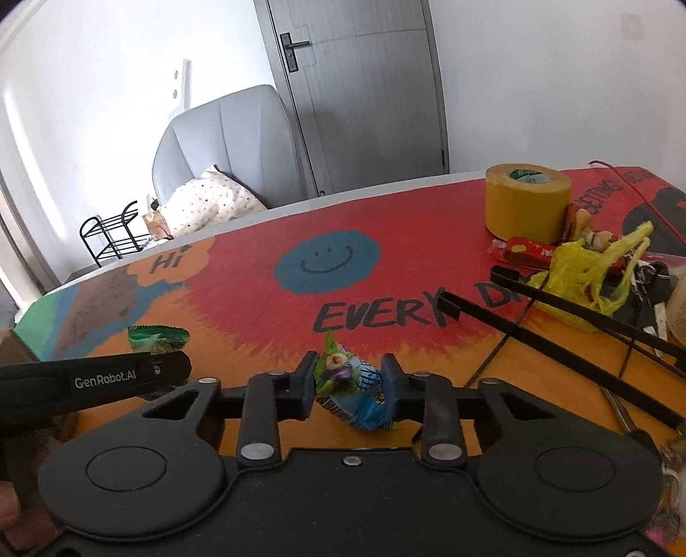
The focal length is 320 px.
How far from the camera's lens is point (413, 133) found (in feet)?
5.427

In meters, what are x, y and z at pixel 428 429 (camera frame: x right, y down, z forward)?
(0.017, 0.033, 0.066)

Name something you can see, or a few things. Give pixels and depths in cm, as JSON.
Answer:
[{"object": "blue packet", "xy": [356, 386], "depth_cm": 12.3}, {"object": "red wrapper", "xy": [528, 251], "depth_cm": 21.8}]

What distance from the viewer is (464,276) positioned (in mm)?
234

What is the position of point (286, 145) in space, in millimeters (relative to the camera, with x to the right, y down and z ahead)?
(-171, -356, 766)

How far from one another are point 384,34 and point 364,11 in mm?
173

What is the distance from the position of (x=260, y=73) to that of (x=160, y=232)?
3.417ft

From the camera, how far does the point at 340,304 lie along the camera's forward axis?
0.237m

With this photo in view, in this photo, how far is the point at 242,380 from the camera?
0.652 feet

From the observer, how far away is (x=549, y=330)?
0.581 feet

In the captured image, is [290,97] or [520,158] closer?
[520,158]

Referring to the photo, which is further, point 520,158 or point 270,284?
point 520,158

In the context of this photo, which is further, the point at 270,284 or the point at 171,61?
the point at 171,61

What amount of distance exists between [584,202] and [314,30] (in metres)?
1.620

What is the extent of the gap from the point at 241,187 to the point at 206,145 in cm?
19.0

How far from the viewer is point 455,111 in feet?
4.571

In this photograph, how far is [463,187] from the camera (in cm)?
34.5

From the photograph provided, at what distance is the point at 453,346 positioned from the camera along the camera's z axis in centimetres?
18.7
